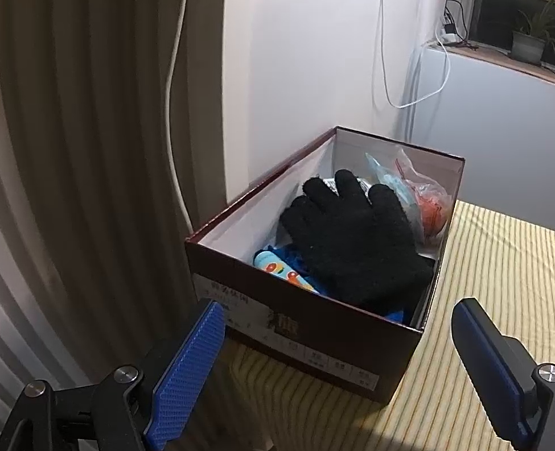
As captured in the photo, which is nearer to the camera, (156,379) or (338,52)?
(156,379)

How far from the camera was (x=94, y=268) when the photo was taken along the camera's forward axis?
0.350 m

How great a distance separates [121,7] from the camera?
0.248m

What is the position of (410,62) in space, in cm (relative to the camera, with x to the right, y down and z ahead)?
(28.6, -36.6, 67.9)

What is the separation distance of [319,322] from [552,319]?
27.7cm

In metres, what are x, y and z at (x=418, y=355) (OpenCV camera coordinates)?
(0.121, 0.118, 0.278)

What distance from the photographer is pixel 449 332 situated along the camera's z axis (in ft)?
0.969

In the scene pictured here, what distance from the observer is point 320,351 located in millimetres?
242

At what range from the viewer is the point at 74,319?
342 mm

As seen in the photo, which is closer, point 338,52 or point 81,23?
point 81,23

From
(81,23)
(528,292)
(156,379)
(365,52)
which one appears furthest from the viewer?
(365,52)

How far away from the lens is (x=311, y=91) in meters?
0.379

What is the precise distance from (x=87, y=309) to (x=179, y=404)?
0.340 m

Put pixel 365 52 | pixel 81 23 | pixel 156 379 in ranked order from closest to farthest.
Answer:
pixel 156 379, pixel 81 23, pixel 365 52

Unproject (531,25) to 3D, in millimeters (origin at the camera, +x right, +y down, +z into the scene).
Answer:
(919, -757, 889)

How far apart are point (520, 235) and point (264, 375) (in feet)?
1.301

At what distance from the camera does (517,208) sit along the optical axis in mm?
722

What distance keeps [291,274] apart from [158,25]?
252mm

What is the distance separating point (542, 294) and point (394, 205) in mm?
216

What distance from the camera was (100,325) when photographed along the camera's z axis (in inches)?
14.83

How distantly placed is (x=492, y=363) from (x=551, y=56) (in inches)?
57.28

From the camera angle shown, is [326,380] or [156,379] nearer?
[156,379]

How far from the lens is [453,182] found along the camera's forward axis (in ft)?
1.325
